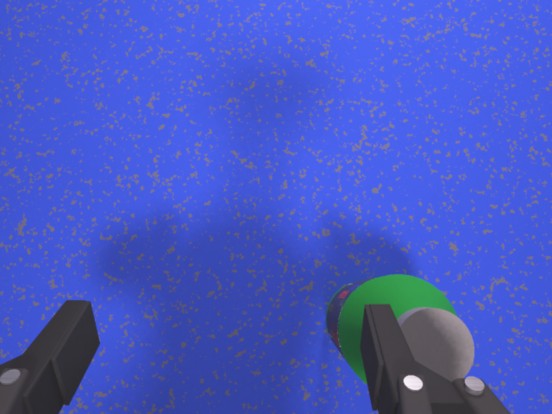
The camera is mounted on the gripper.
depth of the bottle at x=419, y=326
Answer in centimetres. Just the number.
17.8
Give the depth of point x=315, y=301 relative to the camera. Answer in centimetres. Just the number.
37.3
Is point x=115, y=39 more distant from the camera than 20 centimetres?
yes
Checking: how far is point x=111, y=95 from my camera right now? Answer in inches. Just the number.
16.4
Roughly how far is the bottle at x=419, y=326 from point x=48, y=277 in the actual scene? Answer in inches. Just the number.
12.8
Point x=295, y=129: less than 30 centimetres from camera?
no
